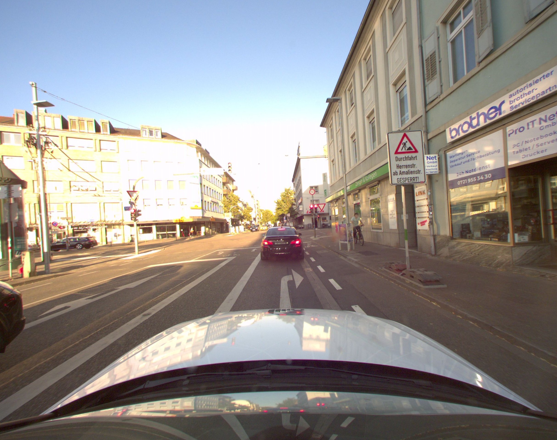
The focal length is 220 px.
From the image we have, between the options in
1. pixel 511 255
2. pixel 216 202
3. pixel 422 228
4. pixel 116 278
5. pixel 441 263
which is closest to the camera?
pixel 511 255

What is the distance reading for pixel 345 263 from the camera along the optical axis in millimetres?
7616

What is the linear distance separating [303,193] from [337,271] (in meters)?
44.4

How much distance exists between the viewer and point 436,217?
7.28m

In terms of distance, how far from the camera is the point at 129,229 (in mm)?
35231

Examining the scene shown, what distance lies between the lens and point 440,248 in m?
7.03

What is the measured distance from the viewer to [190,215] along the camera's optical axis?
38.8 m

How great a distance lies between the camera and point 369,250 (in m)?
9.70

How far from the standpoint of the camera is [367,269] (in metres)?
6.43

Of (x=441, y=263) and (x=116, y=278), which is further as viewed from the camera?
(x=116, y=278)

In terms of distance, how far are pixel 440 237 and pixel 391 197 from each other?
11.4 feet

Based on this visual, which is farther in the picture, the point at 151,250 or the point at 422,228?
the point at 151,250

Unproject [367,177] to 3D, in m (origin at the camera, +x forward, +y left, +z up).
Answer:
(11.52, -4.64, 2.19)

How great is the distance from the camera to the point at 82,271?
33.8ft

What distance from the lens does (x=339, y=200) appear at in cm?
1886

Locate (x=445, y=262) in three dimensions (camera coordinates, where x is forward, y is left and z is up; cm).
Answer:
(614, -471, -119)

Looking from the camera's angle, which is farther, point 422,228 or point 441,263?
point 422,228

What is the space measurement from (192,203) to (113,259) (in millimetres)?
26508

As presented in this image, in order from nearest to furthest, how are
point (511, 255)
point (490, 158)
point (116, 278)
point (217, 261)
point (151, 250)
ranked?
point (511, 255) → point (490, 158) → point (116, 278) → point (217, 261) → point (151, 250)

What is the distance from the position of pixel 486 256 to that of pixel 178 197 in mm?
39799

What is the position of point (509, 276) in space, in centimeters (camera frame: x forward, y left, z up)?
(447, -477, -115)

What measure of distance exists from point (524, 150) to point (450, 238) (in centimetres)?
292

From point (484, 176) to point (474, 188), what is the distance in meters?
2.01
